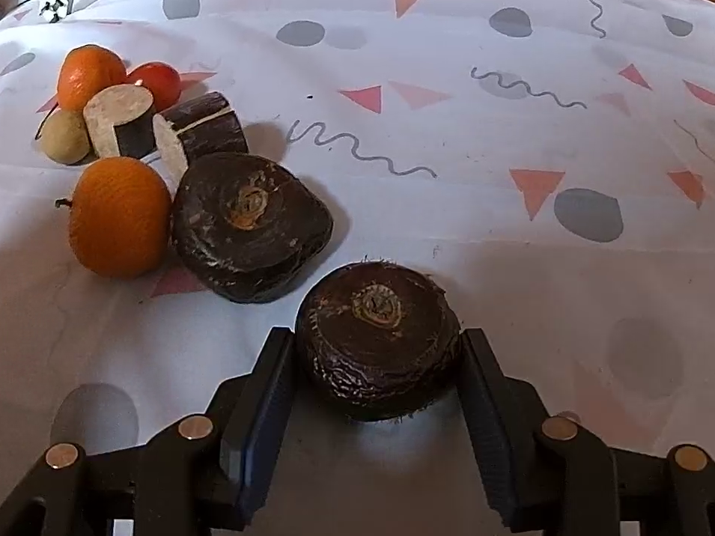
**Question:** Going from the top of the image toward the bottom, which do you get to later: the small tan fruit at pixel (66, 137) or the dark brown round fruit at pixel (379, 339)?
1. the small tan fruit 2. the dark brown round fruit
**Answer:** 2

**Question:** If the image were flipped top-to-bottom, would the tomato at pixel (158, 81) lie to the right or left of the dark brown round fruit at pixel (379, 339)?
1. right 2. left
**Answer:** 2

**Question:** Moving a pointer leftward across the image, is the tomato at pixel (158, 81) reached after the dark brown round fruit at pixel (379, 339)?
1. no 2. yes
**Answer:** 2

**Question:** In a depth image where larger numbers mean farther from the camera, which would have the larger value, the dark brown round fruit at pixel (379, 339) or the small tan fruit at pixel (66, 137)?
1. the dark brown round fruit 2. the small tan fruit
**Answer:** 2

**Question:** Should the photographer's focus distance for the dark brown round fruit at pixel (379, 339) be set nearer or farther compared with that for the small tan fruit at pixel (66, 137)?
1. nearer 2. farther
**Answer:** 1

